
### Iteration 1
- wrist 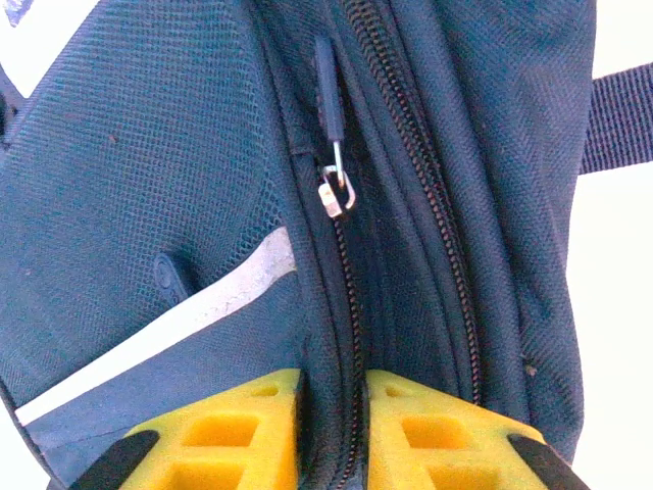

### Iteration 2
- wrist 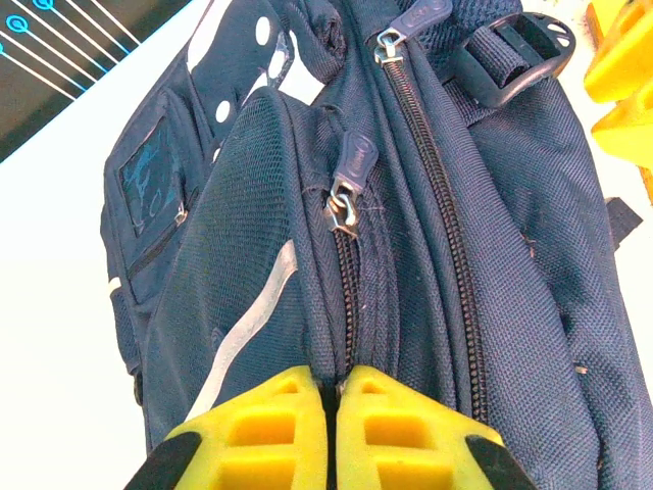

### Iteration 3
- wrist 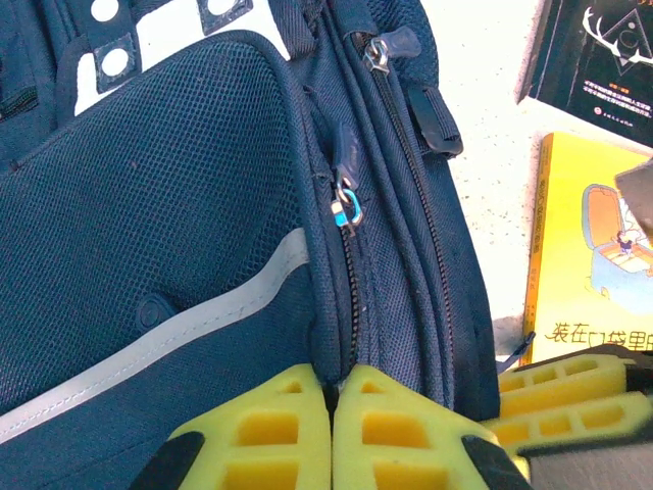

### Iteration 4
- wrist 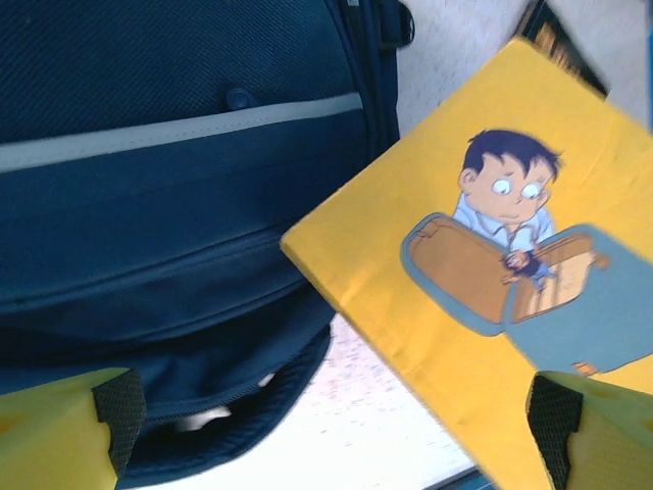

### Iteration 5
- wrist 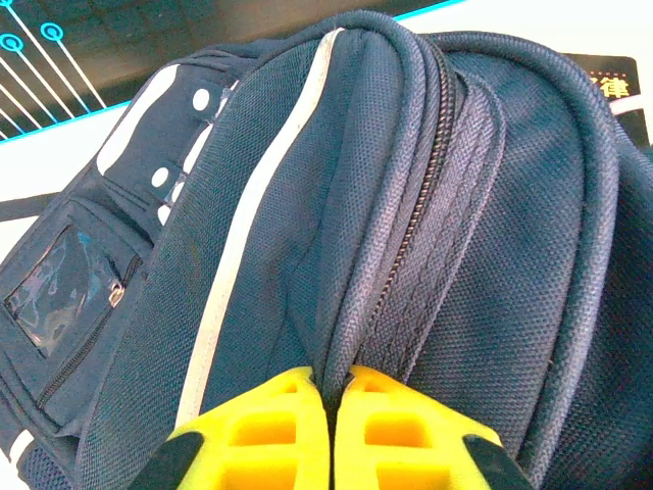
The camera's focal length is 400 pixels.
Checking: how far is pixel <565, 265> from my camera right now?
8.4 cm
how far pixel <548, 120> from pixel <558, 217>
2.7 cm
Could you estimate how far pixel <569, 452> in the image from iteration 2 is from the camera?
9.7 cm
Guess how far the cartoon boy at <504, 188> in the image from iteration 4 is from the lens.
16.7 cm
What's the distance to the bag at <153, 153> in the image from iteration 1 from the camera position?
11.2 cm
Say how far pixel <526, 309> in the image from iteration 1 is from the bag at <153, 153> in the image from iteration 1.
10.6 cm
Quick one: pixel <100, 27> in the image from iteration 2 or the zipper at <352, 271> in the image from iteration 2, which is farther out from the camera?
Pixel <100, 27> in the image from iteration 2
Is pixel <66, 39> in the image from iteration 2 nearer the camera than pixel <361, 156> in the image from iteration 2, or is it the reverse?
Pixel <361, 156> in the image from iteration 2
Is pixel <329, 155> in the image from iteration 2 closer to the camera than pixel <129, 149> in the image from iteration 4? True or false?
True
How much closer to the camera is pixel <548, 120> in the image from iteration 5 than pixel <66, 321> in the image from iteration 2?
31.9 cm
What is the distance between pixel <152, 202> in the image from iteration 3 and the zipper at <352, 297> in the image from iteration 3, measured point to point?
8.2 cm
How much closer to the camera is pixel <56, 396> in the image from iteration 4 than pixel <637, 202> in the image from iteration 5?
2.1 cm
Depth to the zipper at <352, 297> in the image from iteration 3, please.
9.5 cm
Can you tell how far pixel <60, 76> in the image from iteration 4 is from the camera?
15.2 cm
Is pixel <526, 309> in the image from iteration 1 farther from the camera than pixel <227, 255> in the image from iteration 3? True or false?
False
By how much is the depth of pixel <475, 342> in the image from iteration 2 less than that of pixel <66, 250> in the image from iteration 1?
4.5 cm
